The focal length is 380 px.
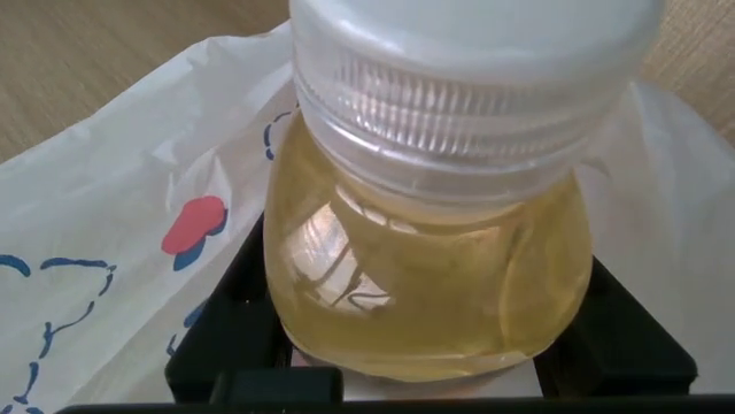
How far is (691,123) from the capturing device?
0.606 ft

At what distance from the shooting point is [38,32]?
0.270m

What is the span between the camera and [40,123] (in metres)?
0.228

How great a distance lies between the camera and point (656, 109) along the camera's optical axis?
0.617 feet

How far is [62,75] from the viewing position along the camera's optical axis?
0.820ft

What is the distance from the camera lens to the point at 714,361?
0.576 ft

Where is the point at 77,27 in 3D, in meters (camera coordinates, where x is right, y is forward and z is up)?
(-0.220, 0.276, 0.132)

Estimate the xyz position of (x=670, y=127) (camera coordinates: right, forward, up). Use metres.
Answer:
(0.152, 0.189, 0.038)

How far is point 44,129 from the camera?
22.6cm

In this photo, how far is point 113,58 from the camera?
26.1 cm

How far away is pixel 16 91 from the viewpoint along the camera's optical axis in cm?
24.0
